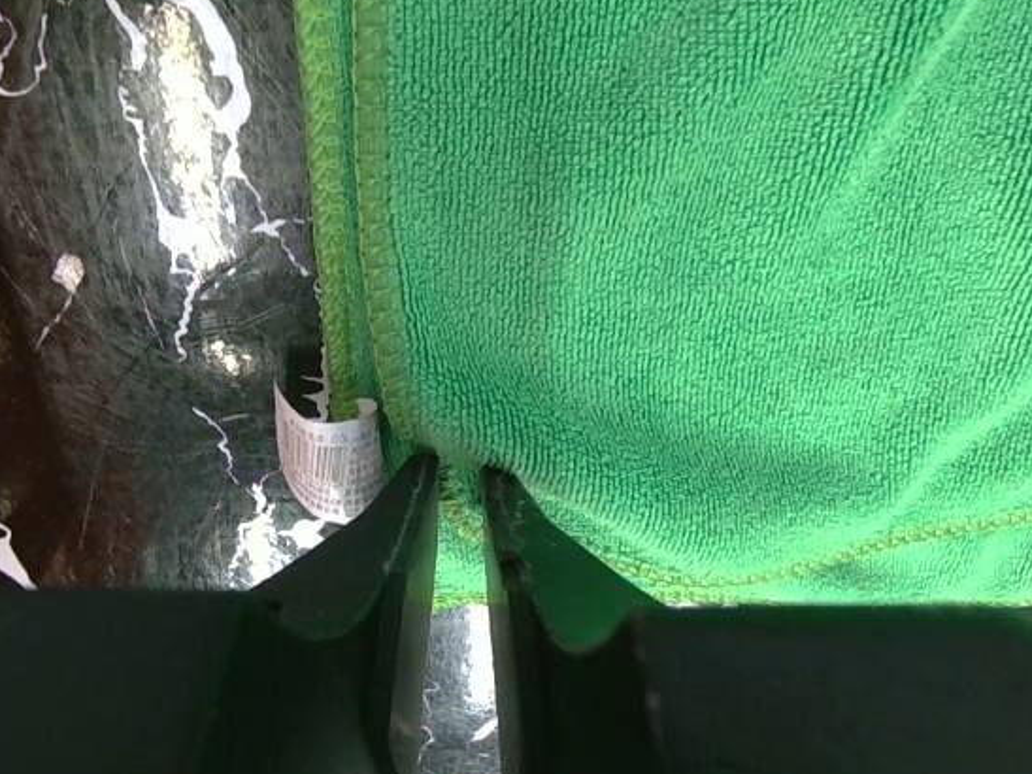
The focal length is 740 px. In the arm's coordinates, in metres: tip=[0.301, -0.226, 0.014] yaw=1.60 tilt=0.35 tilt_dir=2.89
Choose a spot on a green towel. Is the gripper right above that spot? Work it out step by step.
Green towel: pixel (693, 210)
Spot straight below the gripper: (457, 481)
Gap right in the image ≈ 0.038 m
Gap up in the image ≈ 0.056 m
Image right, in the arm's axes = (cos(yaw), sin(yaw)) = (cos(1.60), sin(1.60)) = (-0.029, 1.000)
Image up, in the arm's axes = (-sin(yaw), cos(yaw)) = (-1.000, -0.029)
Move = gap right × image right + gap up × image up = 0.038 × (-0.029, 1.000) + 0.056 × (-1.000, -0.029) = (-0.057, 0.036) m
Goal = tip + move = (0.301, -0.226) + (-0.057, 0.036) = (0.244, -0.190) m
Length of the move = √((-0.057)² + 0.036²) = 0.067 m
Lined up (within 0.02 m)? 0.067 ≥ 0.02, so no
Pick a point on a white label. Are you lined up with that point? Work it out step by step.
White label: pixel (332, 463)
Spot straight below the gripper: (457, 481)
Gap right in the image ≈ -0.025 m
Gap up in the image ≈ 0.010 m
Image right, in the arm's axes = (cos(yaw), sin(yaw)) = (cos(1.60), sin(1.60)) = (-0.029, 1.000)
Image up, in the arm's axes = (-sin(yaw), cos(yaw)) = (-1.000, -0.029)
Move = gap right × image right + gap up × image up = -0.025 × (-0.029, 1.000) + 0.010 × (-1.000, -0.029) = (-0.009, -0.025) m
Goal = tip + move = (0.301, -0.226) + (-0.009, -0.025) = (0.292, -0.251) m
Length of the move = √((-0.009)² + (-0.025)²) = 0.027 m
Lined up (within 0.02 m)? 0.027 ≥ 0.02, so no
